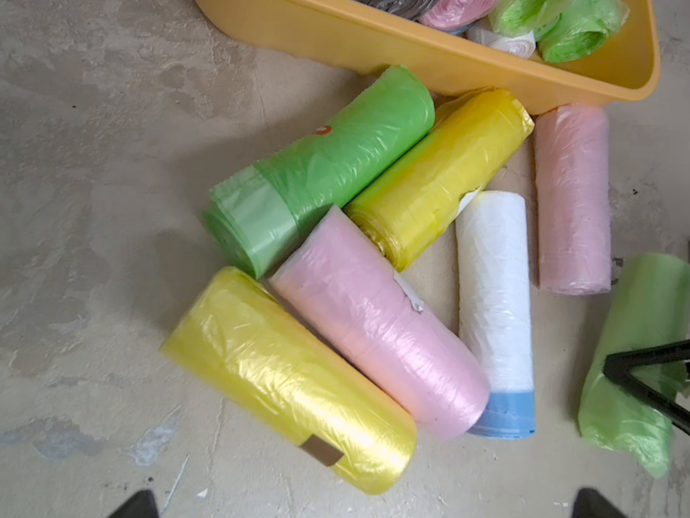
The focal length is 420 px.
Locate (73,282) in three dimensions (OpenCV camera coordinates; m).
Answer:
(-0.124, 0.011, 0.202)

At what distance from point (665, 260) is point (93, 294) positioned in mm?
393

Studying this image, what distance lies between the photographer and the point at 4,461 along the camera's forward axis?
18.1 centimetres

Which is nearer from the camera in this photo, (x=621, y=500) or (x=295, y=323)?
(x=295, y=323)

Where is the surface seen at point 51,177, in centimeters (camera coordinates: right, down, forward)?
(-13.5, -3.5, 20.4)

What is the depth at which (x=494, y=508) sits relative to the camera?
27.5 centimetres

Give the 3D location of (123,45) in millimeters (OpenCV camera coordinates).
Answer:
(-115, -104, 228)

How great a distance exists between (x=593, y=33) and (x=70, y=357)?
407 millimetres

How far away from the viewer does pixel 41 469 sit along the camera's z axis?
185mm

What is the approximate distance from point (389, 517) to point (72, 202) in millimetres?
231

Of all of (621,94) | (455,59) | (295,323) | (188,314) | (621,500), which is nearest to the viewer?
(188,314)

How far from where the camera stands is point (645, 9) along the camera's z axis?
12.55 inches

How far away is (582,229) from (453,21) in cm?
16.3

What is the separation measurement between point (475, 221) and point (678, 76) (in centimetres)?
39.2

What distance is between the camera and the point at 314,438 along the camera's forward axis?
0.654 ft

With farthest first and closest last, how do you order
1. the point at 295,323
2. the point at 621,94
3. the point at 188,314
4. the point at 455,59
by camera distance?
the point at 621,94 > the point at 455,59 > the point at 295,323 > the point at 188,314

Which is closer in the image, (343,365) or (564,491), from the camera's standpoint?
(343,365)

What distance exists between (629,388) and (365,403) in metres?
0.209

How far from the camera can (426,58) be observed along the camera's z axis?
24.0 centimetres

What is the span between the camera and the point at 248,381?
0.620ft

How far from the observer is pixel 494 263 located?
10.53 inches

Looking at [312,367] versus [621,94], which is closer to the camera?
[312,367]

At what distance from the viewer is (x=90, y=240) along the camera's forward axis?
208mm
